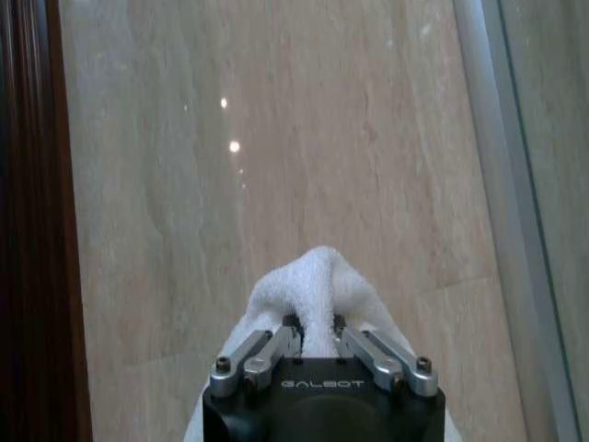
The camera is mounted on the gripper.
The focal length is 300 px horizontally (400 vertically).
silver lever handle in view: no
pixel of the towel: column 313, row 284
